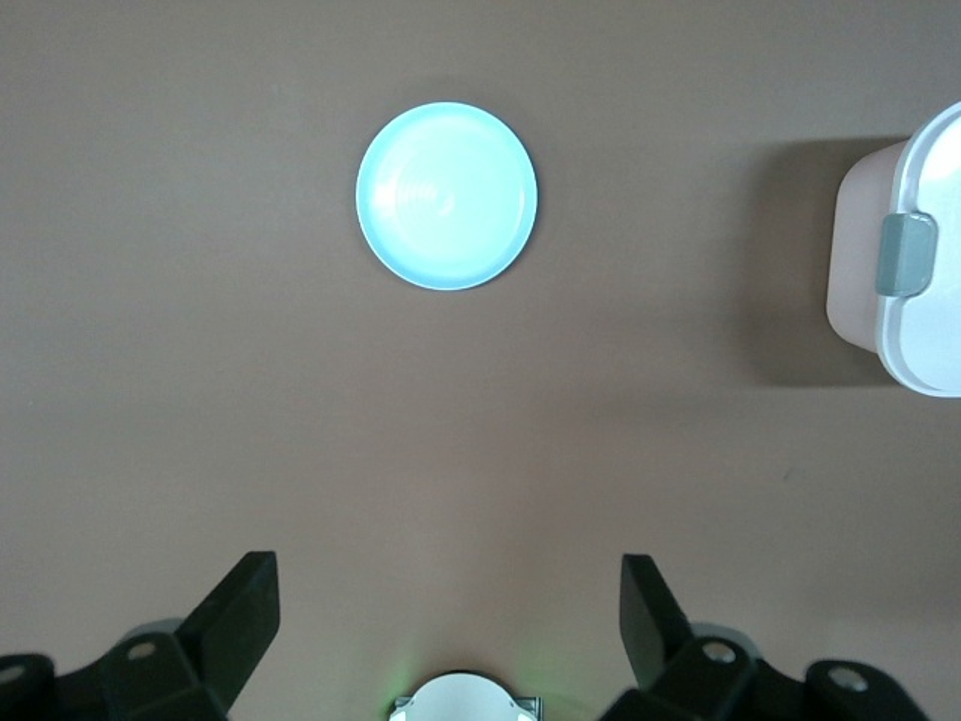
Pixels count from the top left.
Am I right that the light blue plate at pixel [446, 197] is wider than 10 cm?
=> yes
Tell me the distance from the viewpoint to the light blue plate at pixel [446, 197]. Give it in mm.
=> 603 mm
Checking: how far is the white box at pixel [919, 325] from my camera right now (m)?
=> 0.466 m
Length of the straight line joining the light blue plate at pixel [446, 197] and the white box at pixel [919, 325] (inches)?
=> 17.2 in
